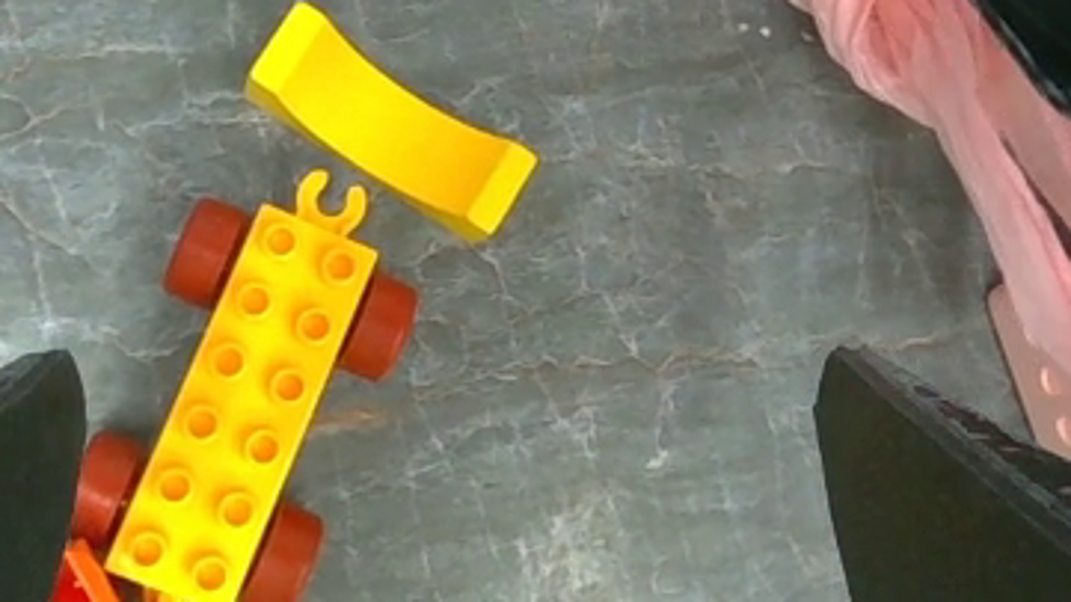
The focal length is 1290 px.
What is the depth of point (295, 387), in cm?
31.3
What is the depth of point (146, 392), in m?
0.334
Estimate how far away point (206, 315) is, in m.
0.340
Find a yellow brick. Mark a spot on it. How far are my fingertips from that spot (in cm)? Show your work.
Where the fingertips would meet: pixel (448, 380), depth: about 14.9 cm
Yellow brick: pixel (229, 437), depth: about 30.9 cm
Ahead = object depth - fingertip depth = 30.9 - 14.9 = 16.0 cm
Right of the fingertips: about -5.5 cm
Down from the fingertips: about 3.3 cm
Straight-line distance = sqrt(ahead^2 + right^2 + down^2) = sqrt(16.0^2 + (-5.5)^2 + 3.3^2) = 17.2 cm
